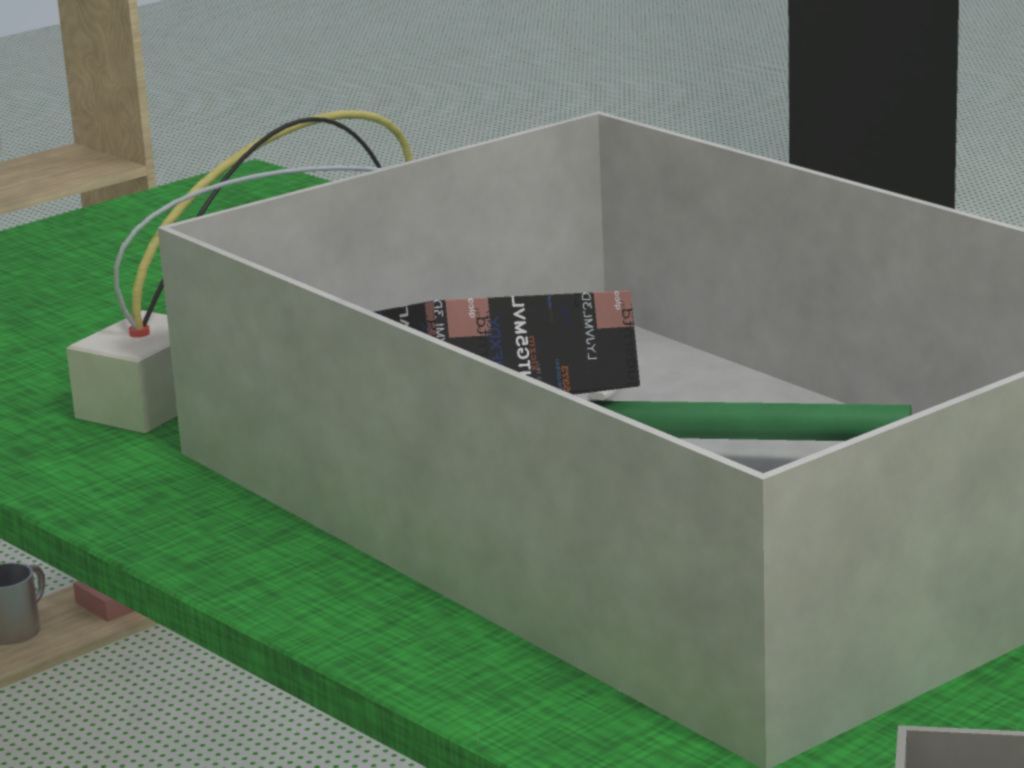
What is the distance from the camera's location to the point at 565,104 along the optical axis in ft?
17.554

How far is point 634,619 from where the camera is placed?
4.456 feet

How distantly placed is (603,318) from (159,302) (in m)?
0.546

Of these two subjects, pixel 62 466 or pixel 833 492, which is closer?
pixel 833 492

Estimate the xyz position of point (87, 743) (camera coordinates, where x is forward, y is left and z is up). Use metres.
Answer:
(2.826, 0.493, -0.418)

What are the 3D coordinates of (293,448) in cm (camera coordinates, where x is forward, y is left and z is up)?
(161.3, 14.5, -4.3)

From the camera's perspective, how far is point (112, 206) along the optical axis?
7.589 ft

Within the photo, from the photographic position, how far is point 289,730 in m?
2.832

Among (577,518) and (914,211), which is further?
(914,211)

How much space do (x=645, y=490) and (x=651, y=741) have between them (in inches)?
5.48

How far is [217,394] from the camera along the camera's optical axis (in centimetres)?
167.7

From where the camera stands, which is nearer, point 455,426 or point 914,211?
point 455,426

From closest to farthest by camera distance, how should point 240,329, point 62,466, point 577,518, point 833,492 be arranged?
1. point 833,492
2. point 577,518
3. point 240,329
4. point 62,466

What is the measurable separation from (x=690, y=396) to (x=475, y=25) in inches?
173.29

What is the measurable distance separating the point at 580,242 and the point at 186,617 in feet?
1.767

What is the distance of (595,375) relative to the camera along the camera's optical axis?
163.0 centimetres

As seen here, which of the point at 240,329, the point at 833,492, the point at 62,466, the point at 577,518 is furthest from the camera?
the point at 62,466

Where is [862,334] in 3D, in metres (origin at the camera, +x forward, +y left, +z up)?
(1.729, -0.249, 0.035)

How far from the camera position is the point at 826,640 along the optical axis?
4.274 feet

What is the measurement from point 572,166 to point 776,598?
2.280ft

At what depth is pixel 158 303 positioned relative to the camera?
80.61 inches

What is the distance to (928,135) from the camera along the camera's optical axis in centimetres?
412.1

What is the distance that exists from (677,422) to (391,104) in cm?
385.7
